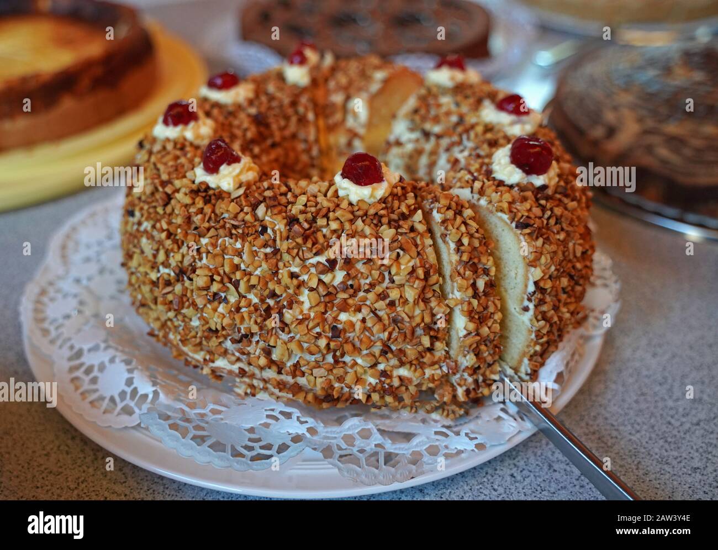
depth from camera for the white serving plate at (294, 469)
I need it in cm. Digits only. -> 46.1
Is the surface at (707, 136) further away from the camera than the red glazed cherry at (363, 169)? (yes/no) -> yes
Depth of the white paper doily at (218, 416) from the viewer? I need it in cm. Digits only. -> 47.8
Camera-to-metal cake server handle range? I need it in cm. Digits only. -> 45.6
